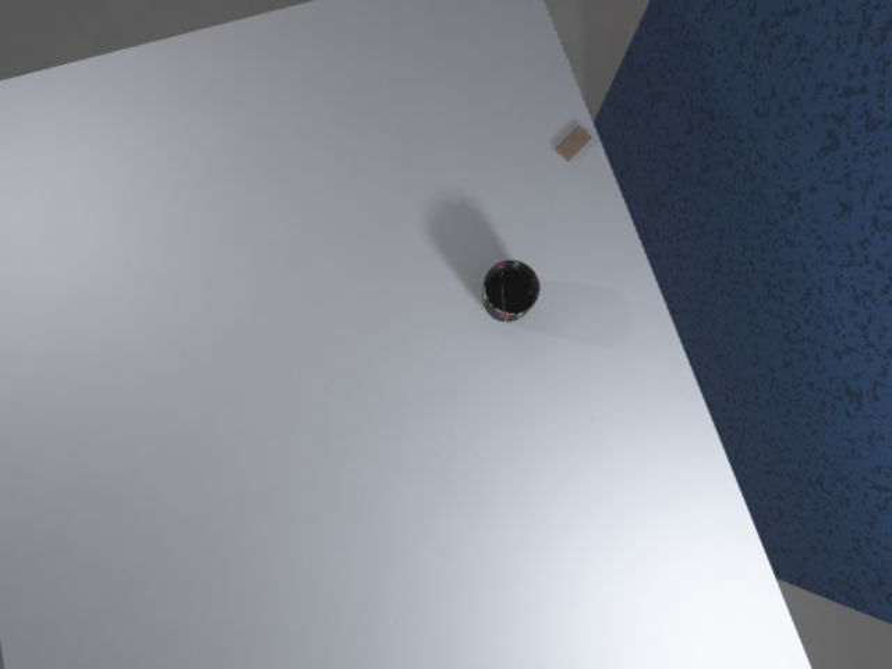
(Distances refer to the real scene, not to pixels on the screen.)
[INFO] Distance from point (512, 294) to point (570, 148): 23.4 centimetres
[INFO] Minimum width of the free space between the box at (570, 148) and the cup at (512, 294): 19.0 centimetres
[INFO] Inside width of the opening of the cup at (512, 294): 6.9 centimetres
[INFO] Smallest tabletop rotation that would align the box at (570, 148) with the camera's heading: 43 degrees
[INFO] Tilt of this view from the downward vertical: 11 degrees
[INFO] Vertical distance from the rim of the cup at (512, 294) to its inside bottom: 5.6 centimetres
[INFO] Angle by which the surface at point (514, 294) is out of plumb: 90 degrees
